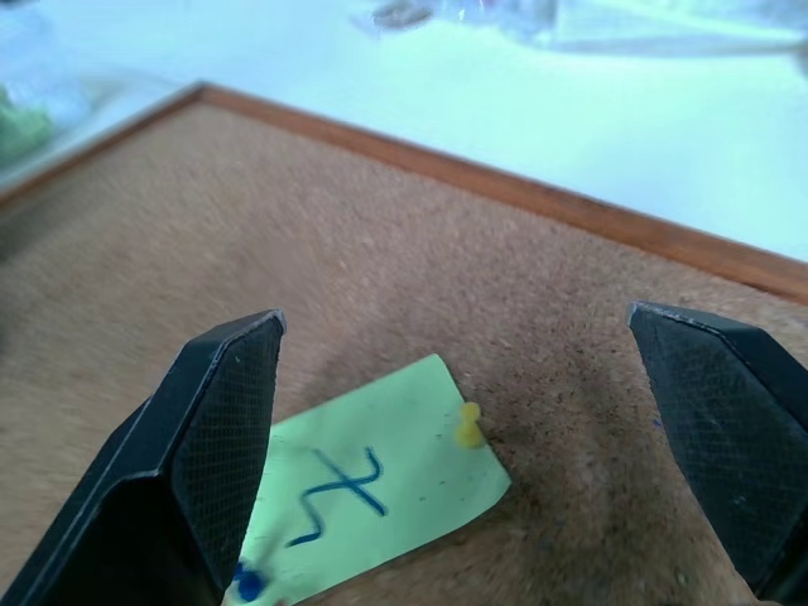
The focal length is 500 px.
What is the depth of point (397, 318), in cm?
17.7
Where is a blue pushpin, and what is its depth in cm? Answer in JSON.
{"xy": [249, 582], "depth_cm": 12.1}
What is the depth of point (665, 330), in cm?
8.9
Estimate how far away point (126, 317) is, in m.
0.191
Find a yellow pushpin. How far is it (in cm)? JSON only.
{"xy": [470, 424], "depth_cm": 14.4}
